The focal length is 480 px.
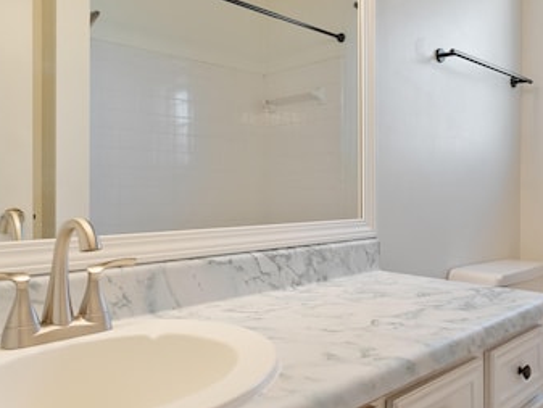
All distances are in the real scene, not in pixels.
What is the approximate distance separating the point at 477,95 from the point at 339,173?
86 centimetres

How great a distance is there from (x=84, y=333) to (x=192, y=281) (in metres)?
0.26

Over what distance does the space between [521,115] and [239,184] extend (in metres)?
1.61

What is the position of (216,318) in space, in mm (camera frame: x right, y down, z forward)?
(-98, 221, 945)

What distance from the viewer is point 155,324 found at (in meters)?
0.88

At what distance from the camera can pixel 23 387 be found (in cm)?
74

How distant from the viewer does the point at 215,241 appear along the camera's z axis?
1125mm

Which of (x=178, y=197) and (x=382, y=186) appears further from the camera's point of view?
(x=382, y=186)

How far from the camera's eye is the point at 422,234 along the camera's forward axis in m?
1.64

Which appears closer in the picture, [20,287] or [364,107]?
[20,287]

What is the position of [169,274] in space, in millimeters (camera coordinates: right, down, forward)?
(-199, 147, 1028)

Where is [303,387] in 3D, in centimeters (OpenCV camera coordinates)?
(4, 23, 59)

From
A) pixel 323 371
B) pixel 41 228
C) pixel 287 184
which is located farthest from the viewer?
pixel 287 184

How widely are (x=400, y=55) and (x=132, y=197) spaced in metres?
1.00

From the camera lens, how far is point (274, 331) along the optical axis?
2.73 feet

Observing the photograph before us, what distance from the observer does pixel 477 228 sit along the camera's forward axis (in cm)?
189

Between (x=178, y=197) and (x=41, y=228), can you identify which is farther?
(x=178, y=197)

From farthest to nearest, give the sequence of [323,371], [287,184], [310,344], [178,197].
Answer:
[287,184]
[178,197]
[310,344]
[323,371]

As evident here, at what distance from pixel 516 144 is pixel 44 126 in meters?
1.96

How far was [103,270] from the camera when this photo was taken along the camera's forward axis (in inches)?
34.8

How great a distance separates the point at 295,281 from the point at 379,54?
0.79 m

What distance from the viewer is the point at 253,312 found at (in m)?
0.98

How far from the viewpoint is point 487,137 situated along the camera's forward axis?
1.93 meters
